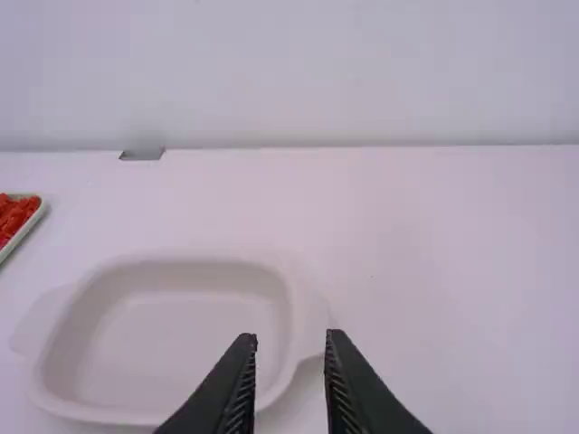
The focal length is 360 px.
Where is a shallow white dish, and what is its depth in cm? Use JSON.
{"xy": [119, 344], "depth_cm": 29.8}
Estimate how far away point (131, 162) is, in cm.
53.2
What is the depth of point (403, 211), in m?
0.43
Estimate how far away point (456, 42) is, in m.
0.47
